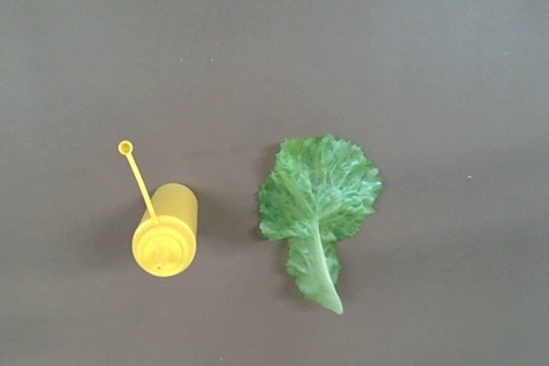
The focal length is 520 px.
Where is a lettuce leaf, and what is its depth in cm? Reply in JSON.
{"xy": [319, 193], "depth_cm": 49.9}
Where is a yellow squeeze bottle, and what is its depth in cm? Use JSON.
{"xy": [164, 237], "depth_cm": 37.1}
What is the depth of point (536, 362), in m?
0.571
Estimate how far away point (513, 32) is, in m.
0.479
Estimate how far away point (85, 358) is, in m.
0.565
